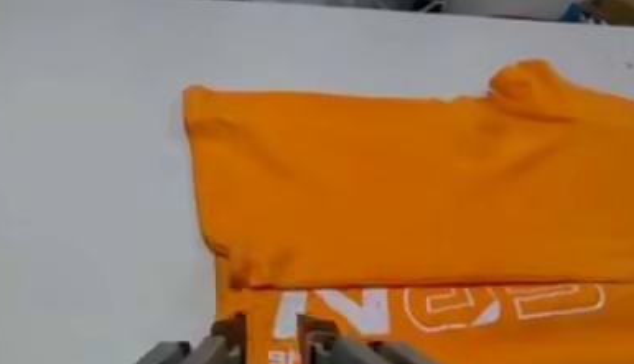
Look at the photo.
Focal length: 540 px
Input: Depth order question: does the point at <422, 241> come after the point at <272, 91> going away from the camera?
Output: no
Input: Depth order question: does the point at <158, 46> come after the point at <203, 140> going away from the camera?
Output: yes
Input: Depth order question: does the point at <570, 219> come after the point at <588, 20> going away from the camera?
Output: no
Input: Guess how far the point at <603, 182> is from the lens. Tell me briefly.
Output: Its depth is about 18.3 inches.
